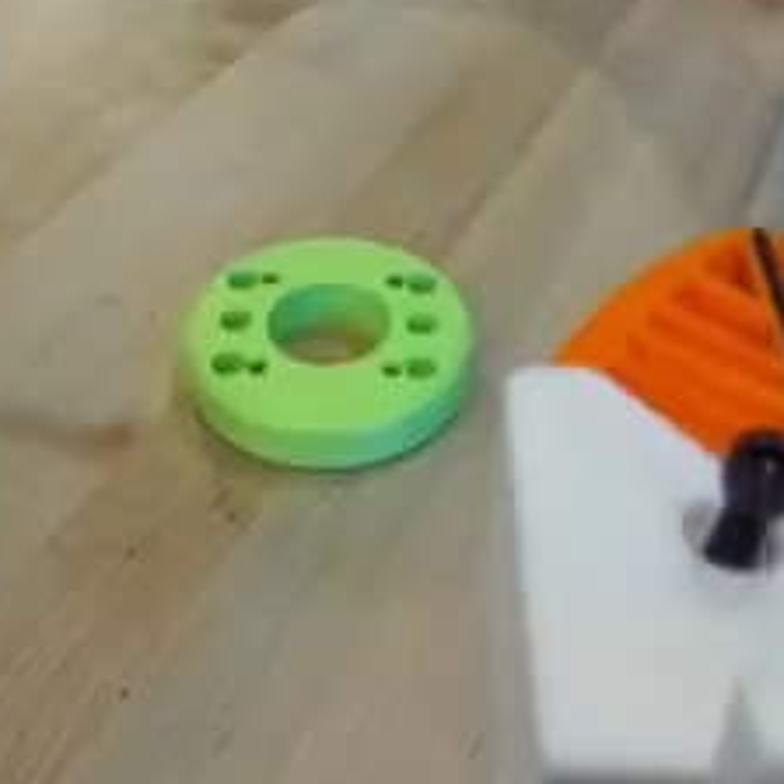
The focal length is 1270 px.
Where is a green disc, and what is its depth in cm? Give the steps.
Location: (330, 330)
Edge pixels: (187, 353), (470, 353)
Size in pixels = 470 − 187 = 283 px
True size ≈ 8.5 cm
Distance from the camera = focal length × true size ÷ size in pixels = 1270 × 8.5 ÷ 283 = 38.1 cm
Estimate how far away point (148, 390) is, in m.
0.40
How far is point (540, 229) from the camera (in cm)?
46.8
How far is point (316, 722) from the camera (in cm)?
31.0
